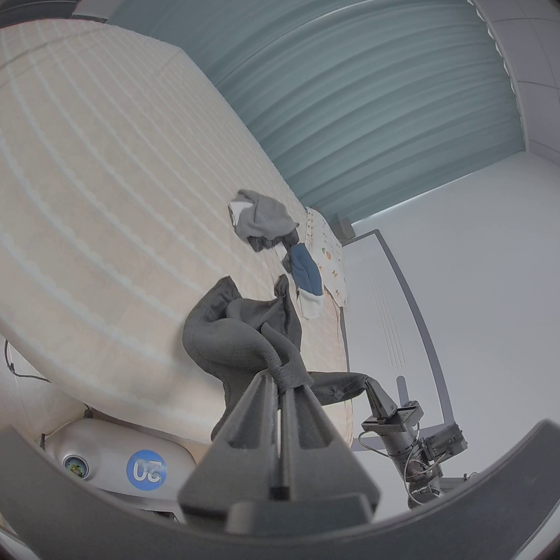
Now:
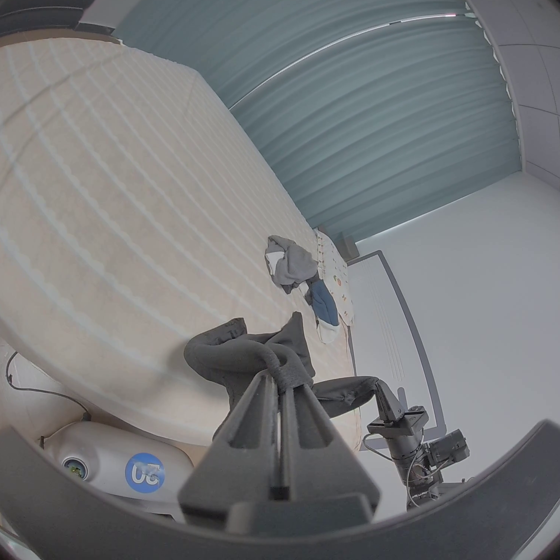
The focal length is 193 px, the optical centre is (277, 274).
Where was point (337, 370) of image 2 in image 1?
[323, 353]
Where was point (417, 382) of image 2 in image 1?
[419, 369]
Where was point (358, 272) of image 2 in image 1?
[354, 253]
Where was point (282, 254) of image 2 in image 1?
[249, 204]
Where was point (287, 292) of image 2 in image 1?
[256, 248]
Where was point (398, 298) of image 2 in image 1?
[396, 277]
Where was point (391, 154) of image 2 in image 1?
[386, 127]
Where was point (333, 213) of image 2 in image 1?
[326, 192]
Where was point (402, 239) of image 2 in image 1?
[401, 218]
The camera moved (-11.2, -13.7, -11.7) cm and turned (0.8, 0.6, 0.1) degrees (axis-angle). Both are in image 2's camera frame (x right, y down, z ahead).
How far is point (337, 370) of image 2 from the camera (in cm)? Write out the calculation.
Match in image 1: (323, 353)
Lens distortion: too large to triangulate
Depth by eye ≈ 87.5 cm
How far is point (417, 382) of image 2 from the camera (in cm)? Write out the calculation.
Match in image 1: (419, 369)
Lens distortion: too large to triangulate
Depth by eye ≈ 78.7 cm
